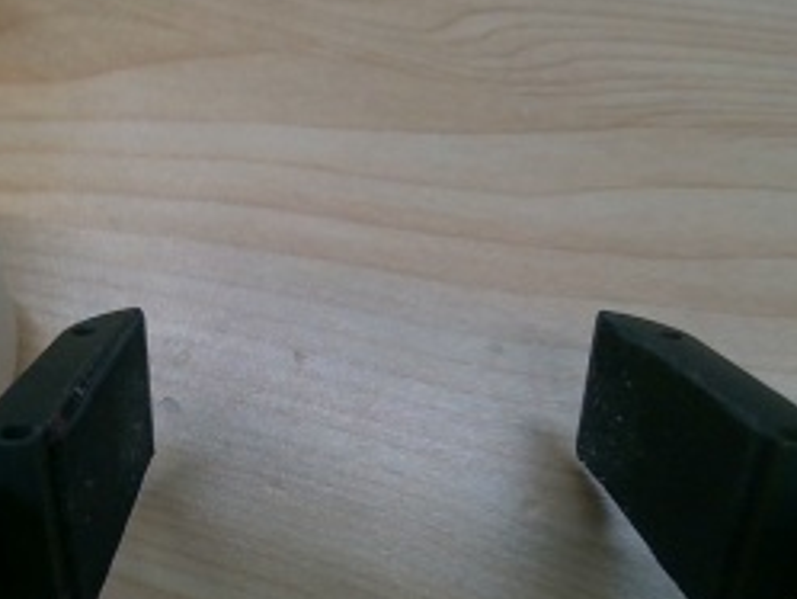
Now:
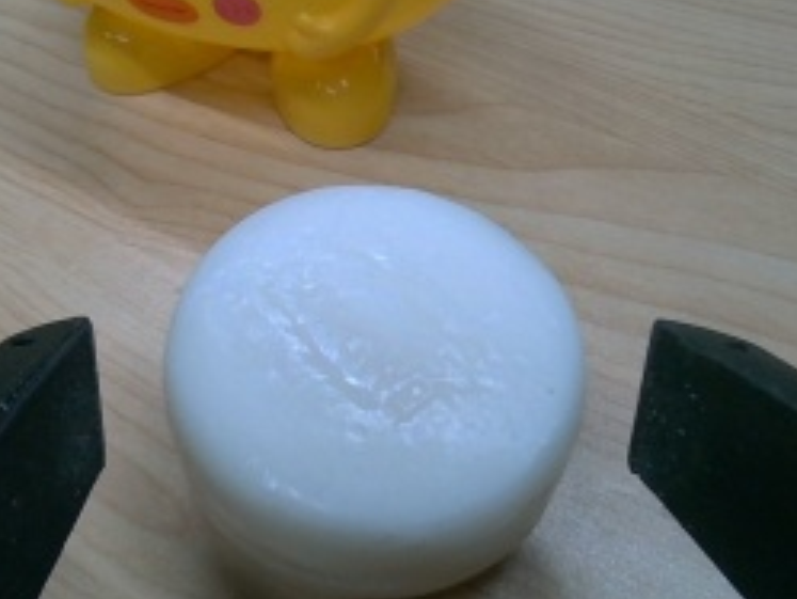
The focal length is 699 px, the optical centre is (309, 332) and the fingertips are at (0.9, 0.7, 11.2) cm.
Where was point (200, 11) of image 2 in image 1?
out of view
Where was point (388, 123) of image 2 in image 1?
out of view
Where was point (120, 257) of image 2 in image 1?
out of view
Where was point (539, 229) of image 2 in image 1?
[71, 140]
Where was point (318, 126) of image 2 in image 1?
out of view
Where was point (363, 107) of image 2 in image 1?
out of view
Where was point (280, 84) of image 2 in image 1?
out of view
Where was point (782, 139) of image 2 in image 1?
[342, 6]
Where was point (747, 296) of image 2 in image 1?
[281, 173]
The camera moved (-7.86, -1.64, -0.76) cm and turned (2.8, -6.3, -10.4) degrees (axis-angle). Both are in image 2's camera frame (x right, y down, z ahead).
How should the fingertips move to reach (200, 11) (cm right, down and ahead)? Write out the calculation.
Match in image 1: out of view, so can't triangulate
Estimated depth ≈ 14.5 cm
Right of the camera = (x - centre x) × depth / focal length = (200 - 309) × 14.5 / 699 = -2.3 cm
Down from the camera = (y - centre y) × depth / focal length = (11 - 332) × 14.5 / 699 = -6.7 cm
Offset = (right, down, depth) - fingertips = (-2.3, -6.7, 14.5) - (0.9, 0.7, 11.2) = (-3.2, -7.4, 3.3) cm
Between the fingers? no
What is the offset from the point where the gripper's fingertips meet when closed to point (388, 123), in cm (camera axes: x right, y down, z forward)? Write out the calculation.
Match in image 1: out of view, so can't triangulate
Estimated depth ≈ 17.9 cm
Right of the camera = (x - centre x) × depth / focal length = (388 - 309) × 17.9 / 699 = 2.0 cm
Down from the camera = (y - centre y) × depth / focal length = (123 - 332) × 17.9 / 699 = -5.4 cm
Offset = (right, down, depth) - fingertips = (2.0, -5.4, 17.9) - (0.9, 0.7, 11.2) = (1.1, -6.1, 6.7) cm
Between the fingers? no
